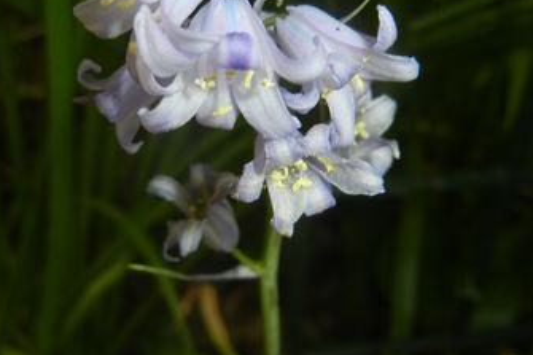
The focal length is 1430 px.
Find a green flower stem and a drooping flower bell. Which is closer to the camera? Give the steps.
Green flower stem: pixel (271, 315), depth ~ 31.4 cm
Drooping flower bell: pixel (312, 172), depth ~ 28.1 cm
Depths: 28.1 < 31.4
Closer: drooping flower bell
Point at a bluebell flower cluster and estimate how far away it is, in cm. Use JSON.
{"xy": [241, 70], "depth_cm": 25.0}
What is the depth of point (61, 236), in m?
0.39
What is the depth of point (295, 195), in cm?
27.7
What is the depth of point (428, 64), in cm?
41.4
